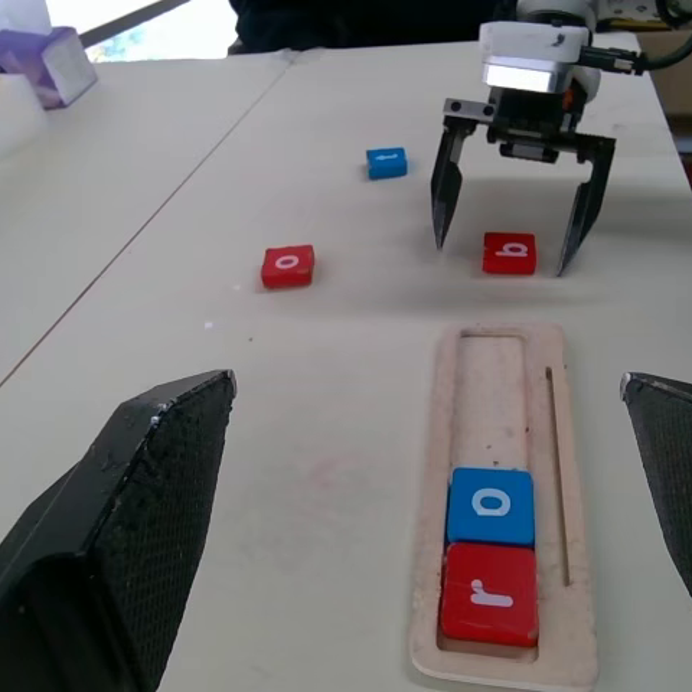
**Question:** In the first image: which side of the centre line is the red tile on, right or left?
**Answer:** right

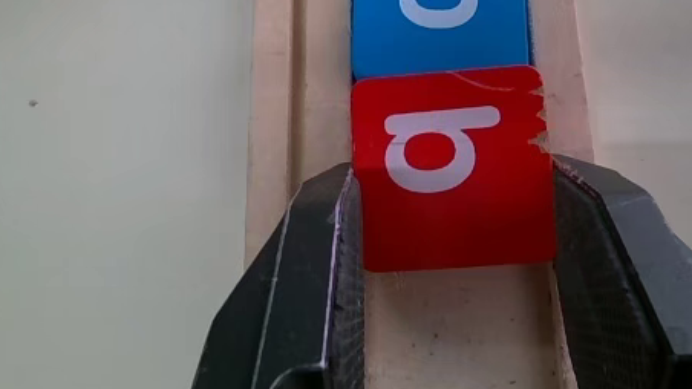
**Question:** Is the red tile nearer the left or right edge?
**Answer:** right

